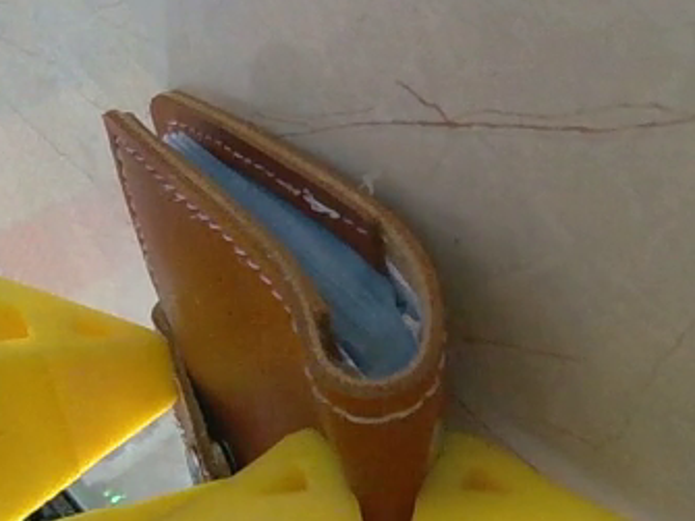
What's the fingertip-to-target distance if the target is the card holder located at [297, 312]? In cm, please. 2.5
